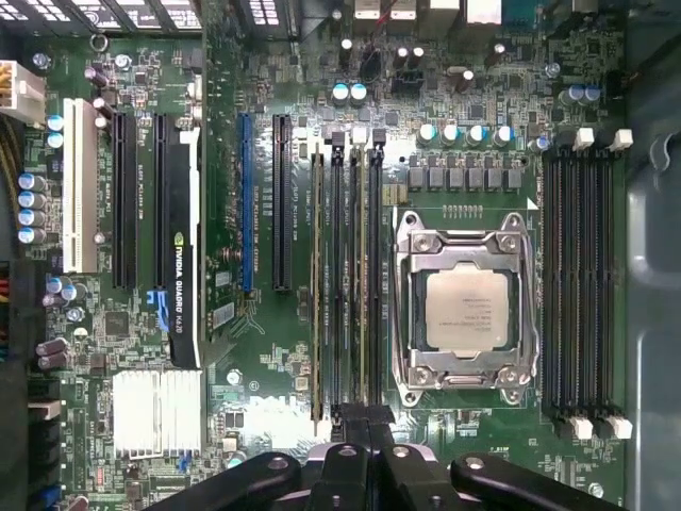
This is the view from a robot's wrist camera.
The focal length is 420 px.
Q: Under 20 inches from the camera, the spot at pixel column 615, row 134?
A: yes
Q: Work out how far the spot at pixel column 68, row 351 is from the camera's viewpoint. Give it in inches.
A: ~8.6 inches
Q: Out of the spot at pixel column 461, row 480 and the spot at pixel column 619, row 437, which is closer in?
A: the spot at pixel column 461, row 480
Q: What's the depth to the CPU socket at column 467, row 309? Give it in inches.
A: ~8.6 inches
